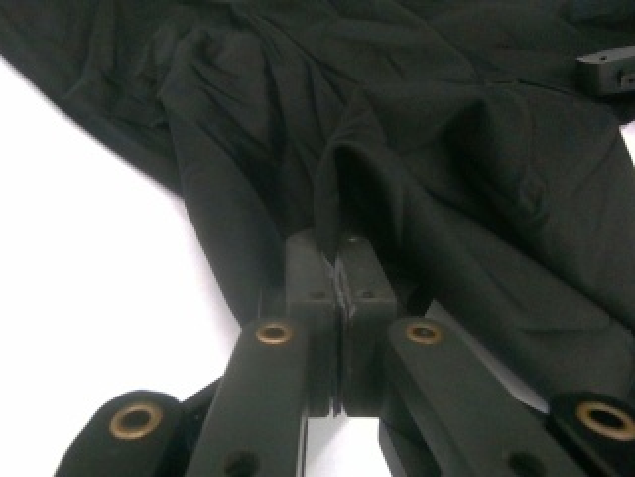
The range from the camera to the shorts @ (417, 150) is 7.7 in.
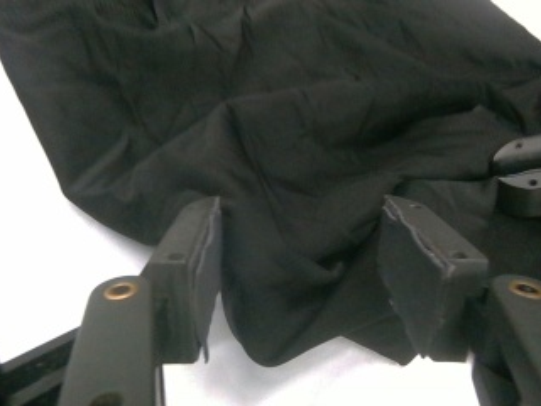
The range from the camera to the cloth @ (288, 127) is 6.4 in.
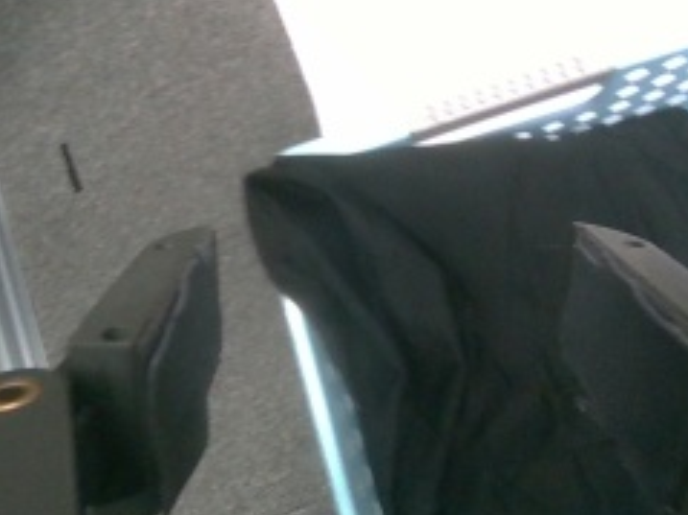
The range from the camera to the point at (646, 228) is 11.1 in.
